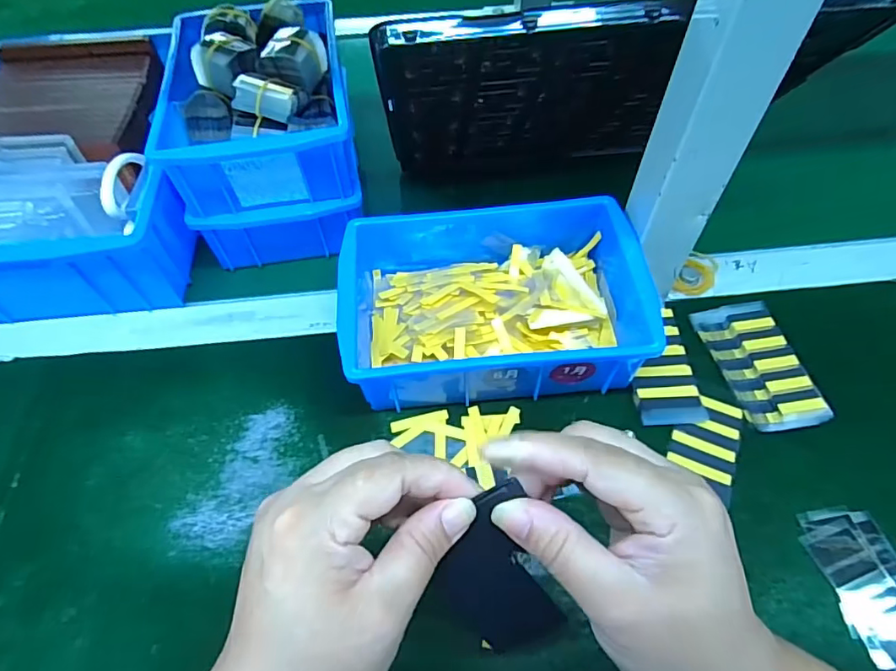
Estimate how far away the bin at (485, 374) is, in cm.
37.6
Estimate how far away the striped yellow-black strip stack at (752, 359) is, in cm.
37.2
